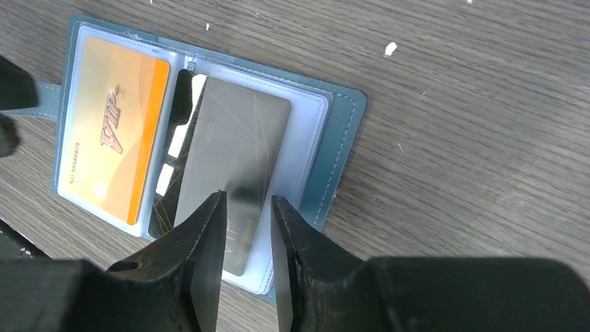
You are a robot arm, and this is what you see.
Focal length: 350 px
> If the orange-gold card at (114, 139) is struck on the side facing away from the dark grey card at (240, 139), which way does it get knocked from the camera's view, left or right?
Right.
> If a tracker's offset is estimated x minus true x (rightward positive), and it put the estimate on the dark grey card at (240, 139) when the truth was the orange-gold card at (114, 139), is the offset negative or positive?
Positive.
